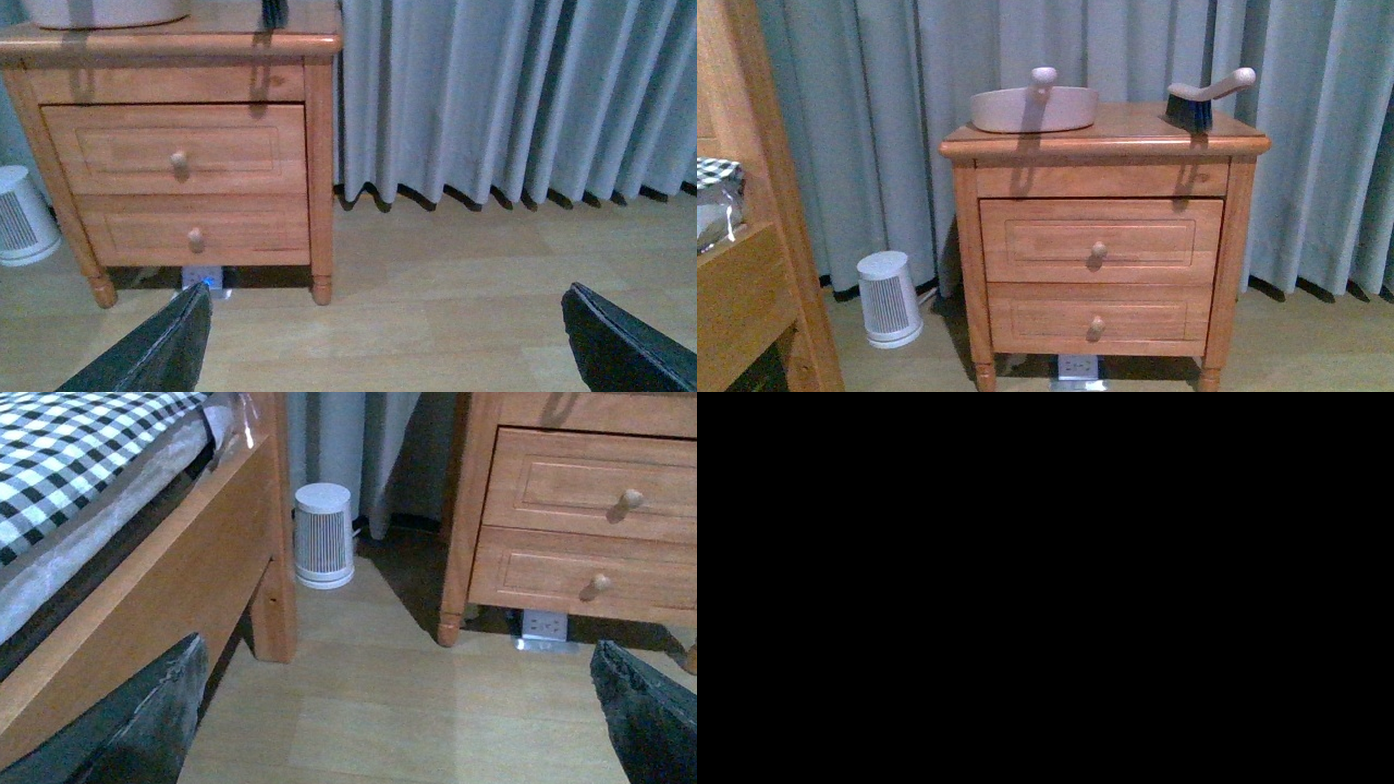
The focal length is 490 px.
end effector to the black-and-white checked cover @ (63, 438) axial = 8.2 inches
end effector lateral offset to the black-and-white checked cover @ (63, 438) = 7.3 inches left
